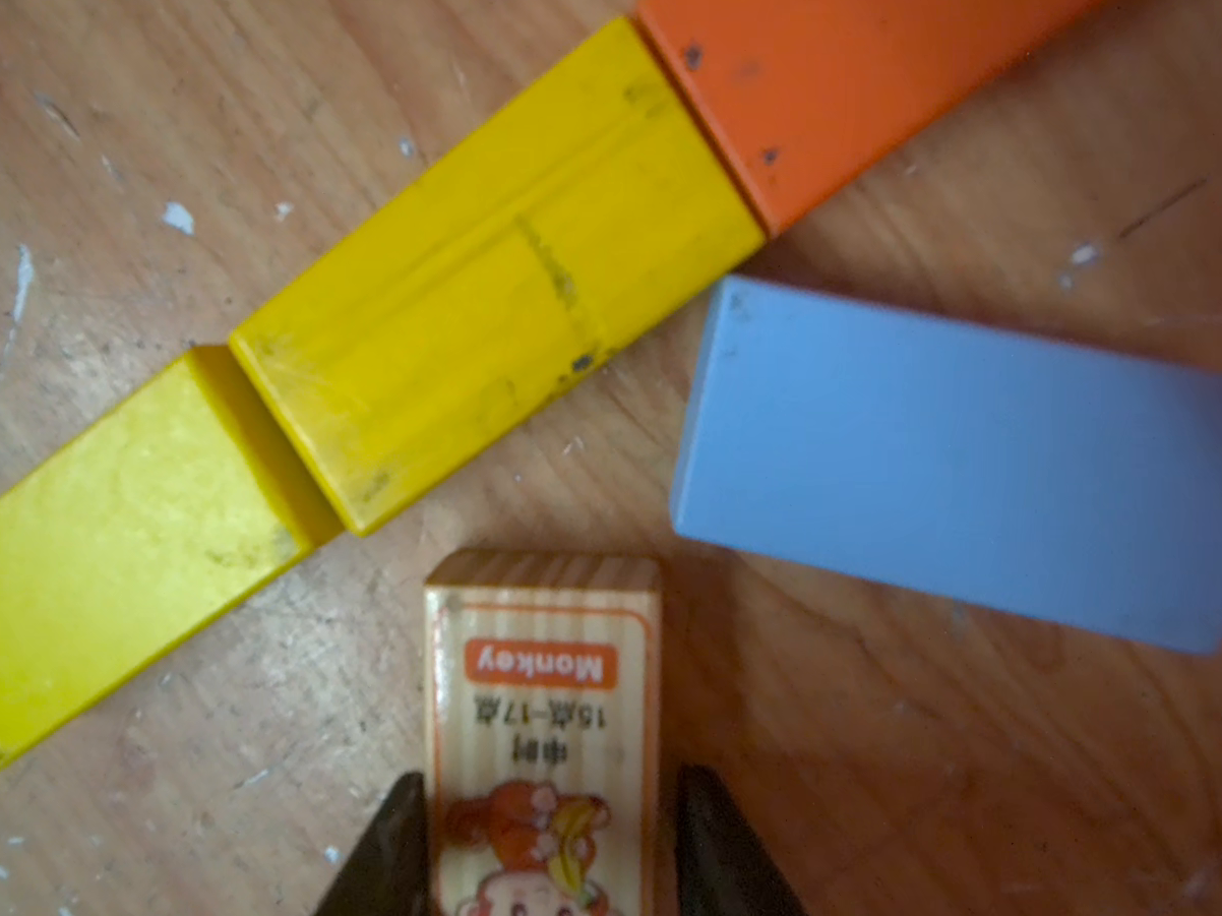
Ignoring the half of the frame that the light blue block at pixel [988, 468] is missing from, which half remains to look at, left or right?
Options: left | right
right
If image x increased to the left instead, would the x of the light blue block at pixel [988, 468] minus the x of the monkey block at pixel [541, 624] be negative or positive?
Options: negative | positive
negative
